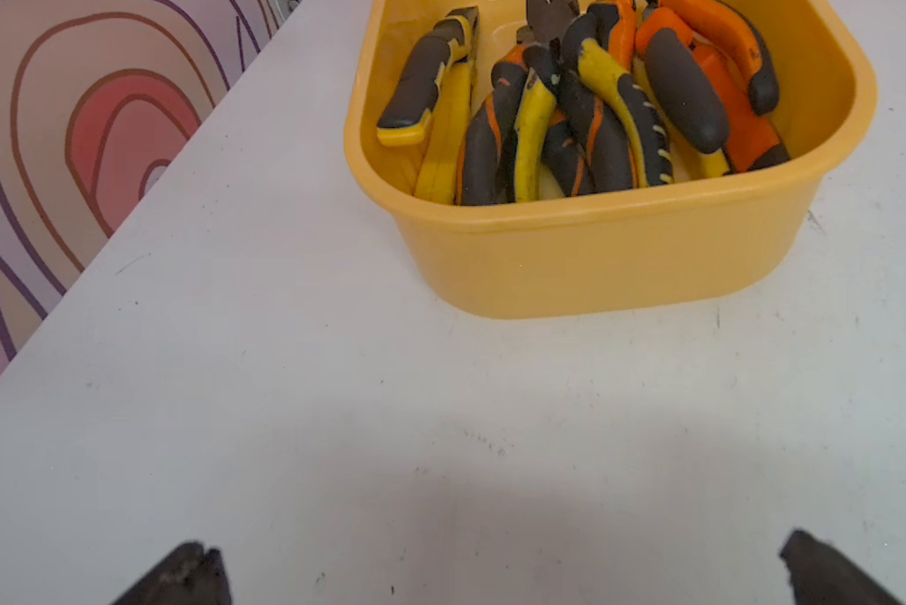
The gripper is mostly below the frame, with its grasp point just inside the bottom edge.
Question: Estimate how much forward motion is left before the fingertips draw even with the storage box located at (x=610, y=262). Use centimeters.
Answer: 10.0

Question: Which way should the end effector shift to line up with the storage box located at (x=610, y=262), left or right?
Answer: right

